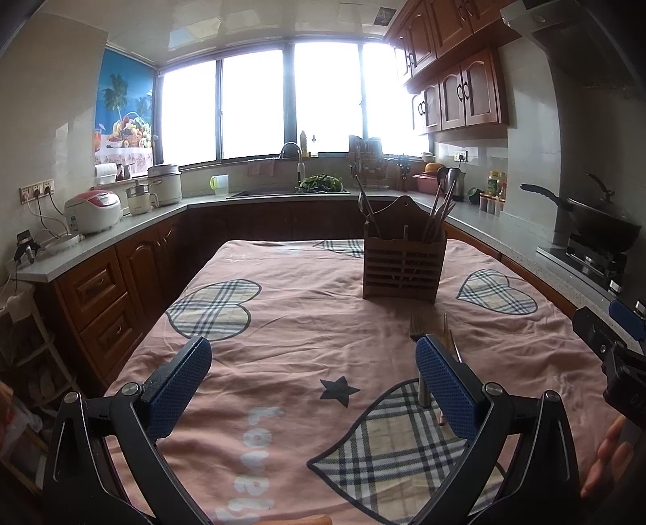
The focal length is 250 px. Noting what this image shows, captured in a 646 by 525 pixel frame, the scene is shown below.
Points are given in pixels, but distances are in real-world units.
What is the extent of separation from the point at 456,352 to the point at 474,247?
1.768ft

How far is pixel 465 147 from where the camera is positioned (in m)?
1.452

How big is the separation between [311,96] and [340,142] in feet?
1.684

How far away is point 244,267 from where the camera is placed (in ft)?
1.953

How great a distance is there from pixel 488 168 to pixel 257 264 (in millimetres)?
1536

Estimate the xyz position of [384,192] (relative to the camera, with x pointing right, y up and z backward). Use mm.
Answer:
(521, 514, -1652)

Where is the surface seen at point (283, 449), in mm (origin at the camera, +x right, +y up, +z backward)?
(-26, -173, -187)

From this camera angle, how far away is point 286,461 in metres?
0.174

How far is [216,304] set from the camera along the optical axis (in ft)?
1.416

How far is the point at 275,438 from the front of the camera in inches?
7.83

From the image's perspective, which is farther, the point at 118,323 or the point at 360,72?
the point at 360,72

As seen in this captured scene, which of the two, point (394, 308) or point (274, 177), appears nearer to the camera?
point (394, 308)

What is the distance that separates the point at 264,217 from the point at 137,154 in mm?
1448

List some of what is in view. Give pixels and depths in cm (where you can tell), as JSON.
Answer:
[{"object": "rice cooker", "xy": [94, 210]}, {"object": "chopsticks", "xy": [446, 326], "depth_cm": 35.0}, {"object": "fork", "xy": [418, 323], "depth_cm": 36.9}, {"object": "wooden slatted utensil holder", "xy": [401, 266], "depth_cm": 41.5}, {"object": "faucet", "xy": [300, 167], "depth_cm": 179.3}]

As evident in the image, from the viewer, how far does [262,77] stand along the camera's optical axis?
1787mm

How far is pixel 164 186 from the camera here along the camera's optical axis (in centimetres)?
146.0

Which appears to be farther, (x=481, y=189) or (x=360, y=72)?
(x=360, y=72)

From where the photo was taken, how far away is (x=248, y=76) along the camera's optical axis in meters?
1.777
